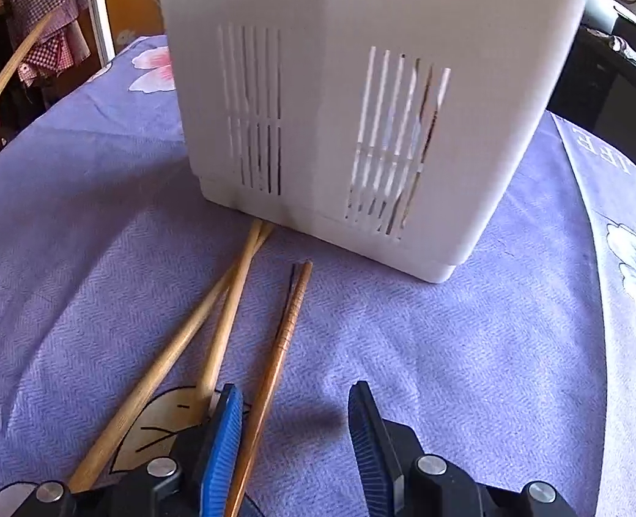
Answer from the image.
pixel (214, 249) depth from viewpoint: 7 inches
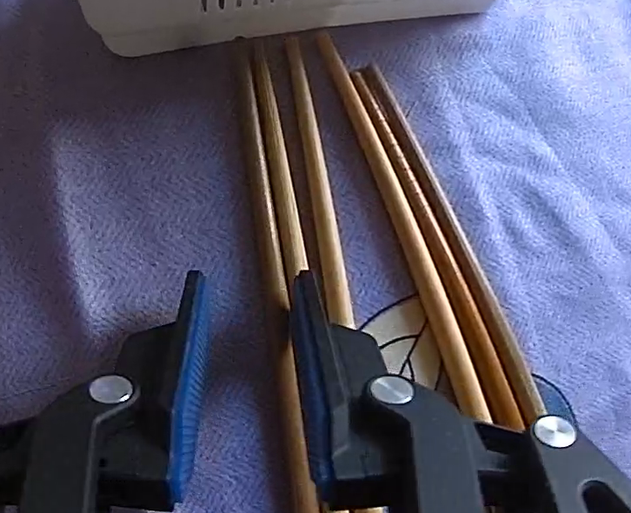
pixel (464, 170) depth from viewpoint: 6 inches
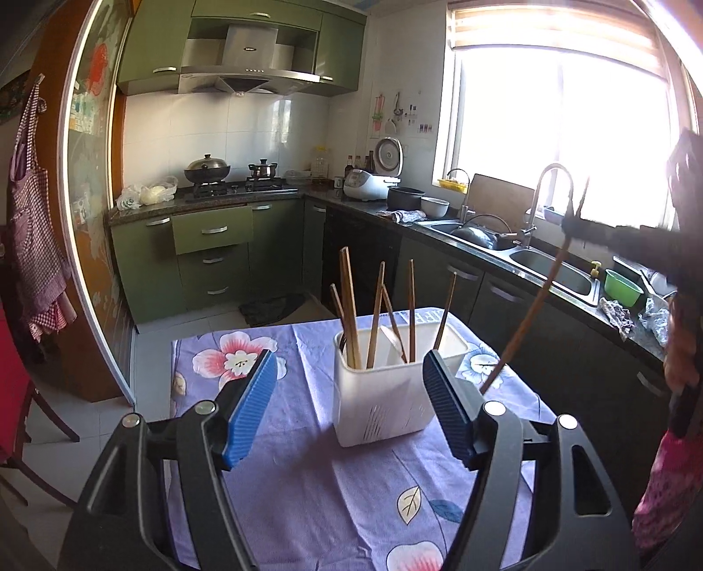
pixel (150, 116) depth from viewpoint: 48 inches
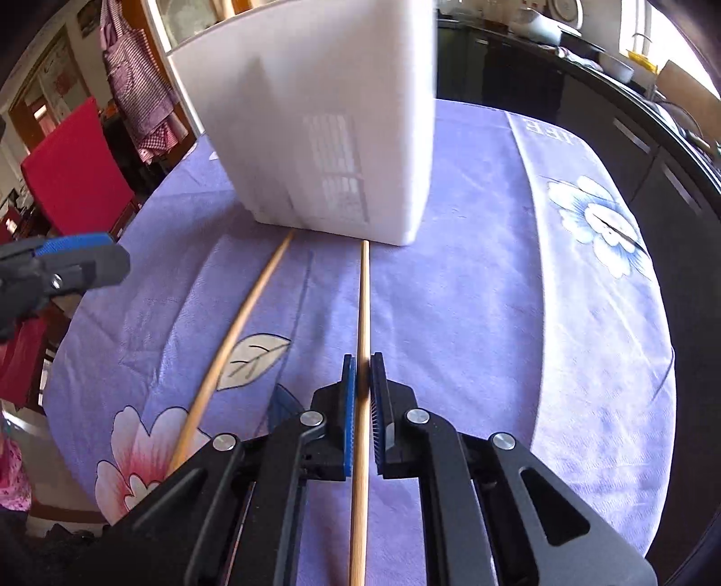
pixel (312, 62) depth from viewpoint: 3 inches
